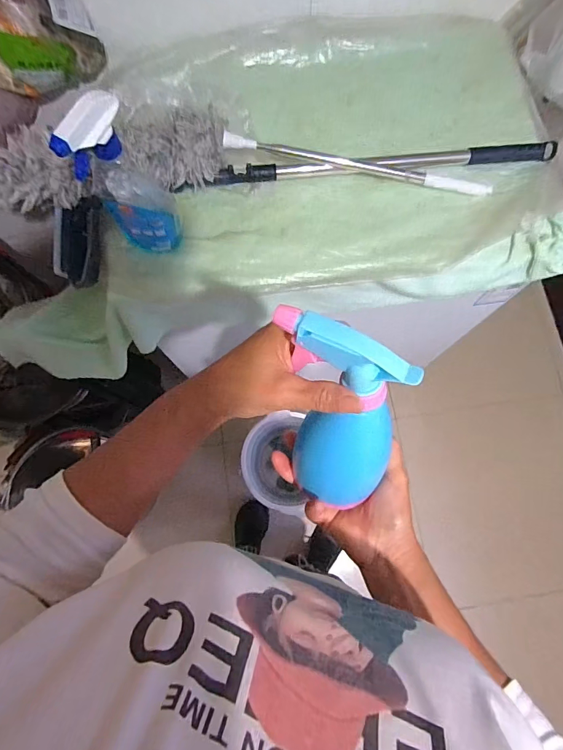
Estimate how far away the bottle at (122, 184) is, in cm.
50.4
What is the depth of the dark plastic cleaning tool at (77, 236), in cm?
62.4
